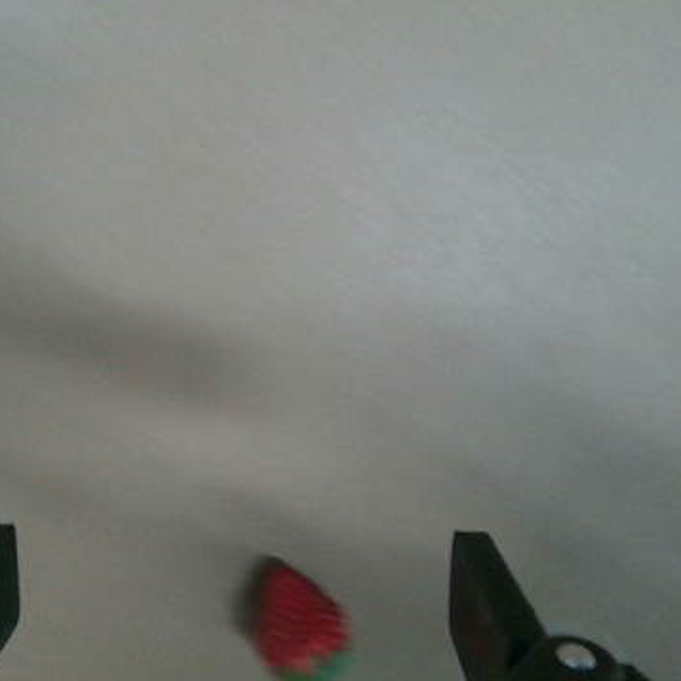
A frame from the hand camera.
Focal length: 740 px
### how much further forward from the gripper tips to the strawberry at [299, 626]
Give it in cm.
7.6 cm

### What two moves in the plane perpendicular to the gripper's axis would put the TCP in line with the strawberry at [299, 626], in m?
0.016 m right / 0.056 m down

